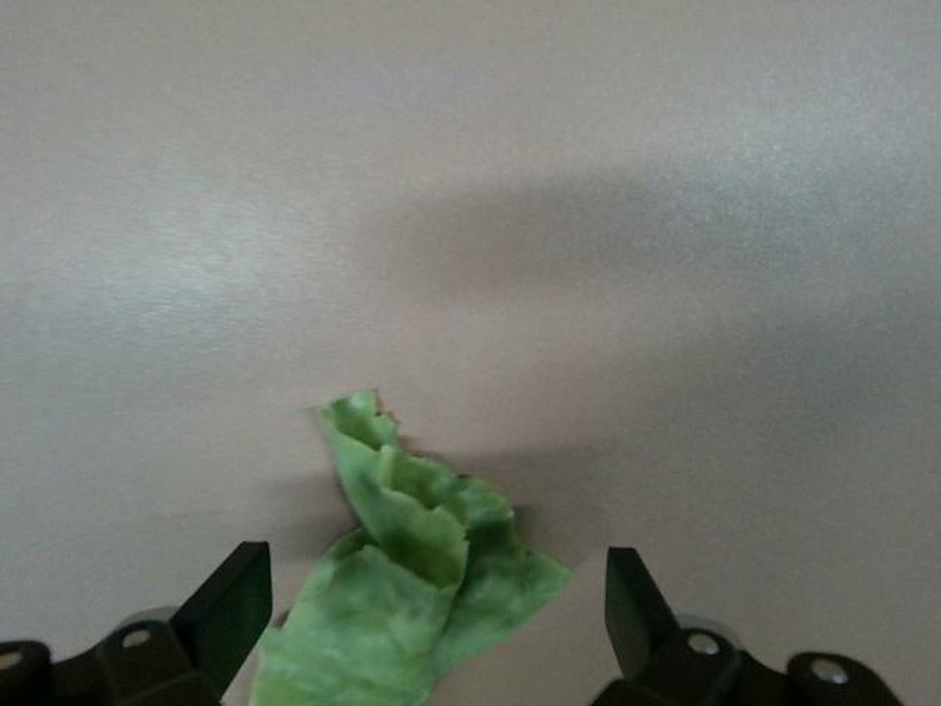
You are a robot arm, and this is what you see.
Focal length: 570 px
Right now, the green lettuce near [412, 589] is 0.3 in from the gripper tips.
